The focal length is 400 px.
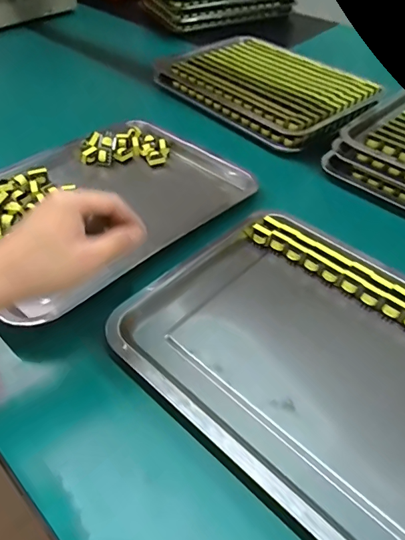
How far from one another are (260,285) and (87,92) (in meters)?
1.25

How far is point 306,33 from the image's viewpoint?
1.19 m

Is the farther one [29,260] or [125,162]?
[125,162]

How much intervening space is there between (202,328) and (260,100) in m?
0.46

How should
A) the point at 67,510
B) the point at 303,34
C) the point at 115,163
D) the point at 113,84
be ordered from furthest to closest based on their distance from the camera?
the point at 113,84 > the point at 303,34 > the point at 115,163 > the point at 67,510

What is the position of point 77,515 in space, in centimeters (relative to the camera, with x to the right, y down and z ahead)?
(-9.0, 17.7, 28.9)

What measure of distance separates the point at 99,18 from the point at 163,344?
3.986 ft

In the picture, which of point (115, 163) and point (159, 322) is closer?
point (159, 322)

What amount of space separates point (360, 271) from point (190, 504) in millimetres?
297

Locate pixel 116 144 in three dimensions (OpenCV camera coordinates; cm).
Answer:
(-13.3, -19.5, 62.2)

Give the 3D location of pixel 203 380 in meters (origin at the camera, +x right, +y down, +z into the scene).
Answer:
(0.001, 0.105, 0.383)

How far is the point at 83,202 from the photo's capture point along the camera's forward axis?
1.011ft

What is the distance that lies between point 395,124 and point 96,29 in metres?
1.03

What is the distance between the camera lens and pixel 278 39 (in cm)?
118.7

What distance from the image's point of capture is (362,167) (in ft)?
1.96

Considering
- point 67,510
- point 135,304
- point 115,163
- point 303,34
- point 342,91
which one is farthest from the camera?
point 303,34

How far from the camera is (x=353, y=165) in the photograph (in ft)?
1.99

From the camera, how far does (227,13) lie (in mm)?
1086

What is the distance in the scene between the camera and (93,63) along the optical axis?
52.02 inches

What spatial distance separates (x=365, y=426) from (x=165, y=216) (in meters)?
0.40

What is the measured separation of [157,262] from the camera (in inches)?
17.37

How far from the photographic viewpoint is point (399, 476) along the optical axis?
1.158ft
